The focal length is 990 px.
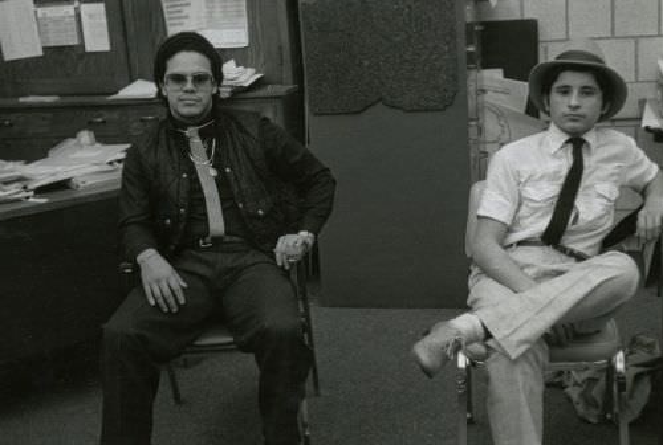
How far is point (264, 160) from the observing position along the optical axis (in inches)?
111

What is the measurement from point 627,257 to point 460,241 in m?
1.50

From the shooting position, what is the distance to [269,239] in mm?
2810

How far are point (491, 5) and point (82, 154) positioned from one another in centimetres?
187

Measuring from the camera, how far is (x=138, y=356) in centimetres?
248

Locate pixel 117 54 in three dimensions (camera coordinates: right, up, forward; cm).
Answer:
(-93, 73, 429)

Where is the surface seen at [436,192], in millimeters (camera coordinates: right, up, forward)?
(413, 117, 3867)

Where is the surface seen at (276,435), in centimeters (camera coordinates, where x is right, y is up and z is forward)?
(-14, -54, 249)

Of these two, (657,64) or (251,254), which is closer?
(251,254)

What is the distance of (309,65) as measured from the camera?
12.6ft

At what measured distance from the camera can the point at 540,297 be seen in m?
2.30

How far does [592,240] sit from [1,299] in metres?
1.69

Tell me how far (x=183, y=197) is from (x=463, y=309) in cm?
160

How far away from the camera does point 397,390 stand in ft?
10.5

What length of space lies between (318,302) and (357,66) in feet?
3.32

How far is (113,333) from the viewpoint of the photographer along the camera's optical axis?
8.07ft

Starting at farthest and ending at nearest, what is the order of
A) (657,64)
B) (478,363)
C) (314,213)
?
1. (657,64)
2. (314,213)
3. (478,363)

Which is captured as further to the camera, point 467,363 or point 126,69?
point 126,69

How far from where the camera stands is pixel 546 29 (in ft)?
13.8

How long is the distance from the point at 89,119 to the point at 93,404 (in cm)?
146

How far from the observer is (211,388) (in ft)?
10.8

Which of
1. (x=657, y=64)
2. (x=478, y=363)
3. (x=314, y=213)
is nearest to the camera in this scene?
(x=478, y=363)

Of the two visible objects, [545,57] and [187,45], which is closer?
[187,45]
